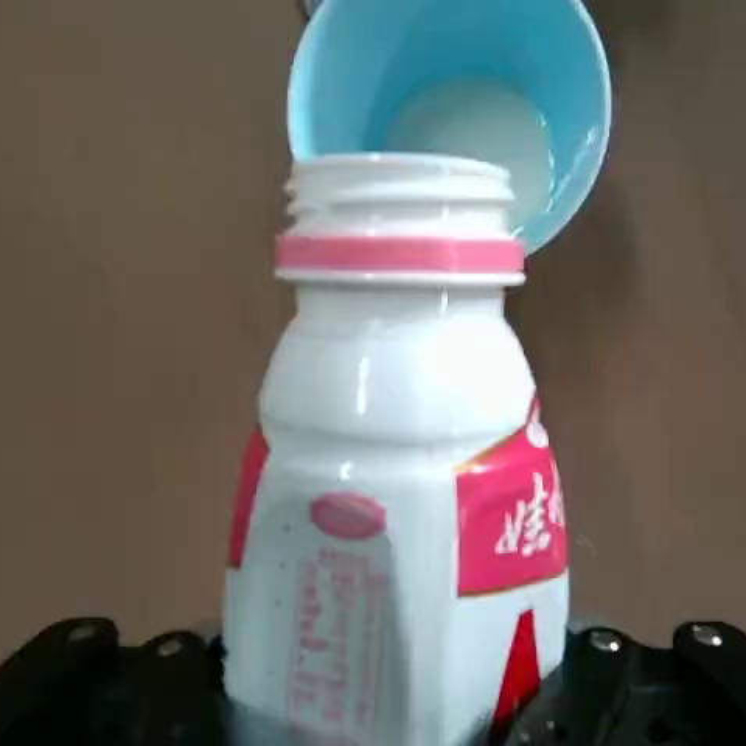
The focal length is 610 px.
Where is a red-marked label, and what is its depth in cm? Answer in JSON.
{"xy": [508, 493], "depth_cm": 8.7}
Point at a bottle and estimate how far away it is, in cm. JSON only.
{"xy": [398, 597], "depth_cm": 8.3}
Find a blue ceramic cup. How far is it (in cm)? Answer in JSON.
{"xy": [372, 55], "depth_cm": 16.4}
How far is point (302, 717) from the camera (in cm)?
8.7
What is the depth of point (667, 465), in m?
0.228
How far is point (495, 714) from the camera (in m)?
0.091
